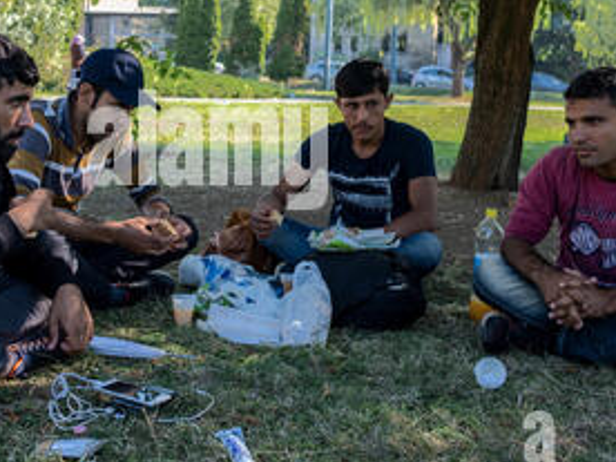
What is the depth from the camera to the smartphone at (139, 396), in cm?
354.5
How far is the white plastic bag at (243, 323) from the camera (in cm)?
452.0
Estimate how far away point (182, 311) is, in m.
4.738
